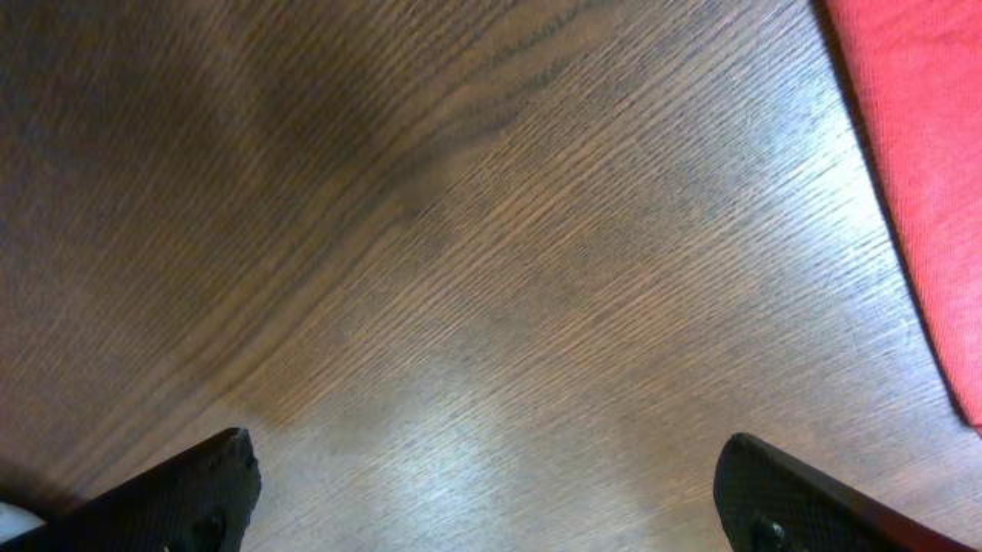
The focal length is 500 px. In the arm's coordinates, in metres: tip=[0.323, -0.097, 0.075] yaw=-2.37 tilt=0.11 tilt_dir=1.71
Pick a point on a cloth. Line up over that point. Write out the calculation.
Cloth: pixel (912, 39)
Where the gripper would land: (504, 252)
Offset right in the picture ≈ 0.102 m
Offset up in the picture ≈ 0.067 m
Picture right, in the arm's axes = (cos(yaw), sin(yaw)) = (cos(-2.37), sin(-2.37)) = (-0.717, -0.697)
Picture up, in the arm's axes = (-sin(yaw), cos(yaw)) = (0.697, -0.717)
Move = offset right * picture right + offset up * picture up = 0.102 * (-0.717, -0.697) + 0.067 * (0.697, -0.717) = (-0.026, -0.119) m
New position = tip + move = (0.323, -0.097) + (-0.026, -0.119) = (0.297, -0.216) m
Distance to move = sqrt((-0.026)^2 + (-0.119)^2) = 0.122 m
Lined up already (within 0.02 m)? 0.122 >= 0.02, so no
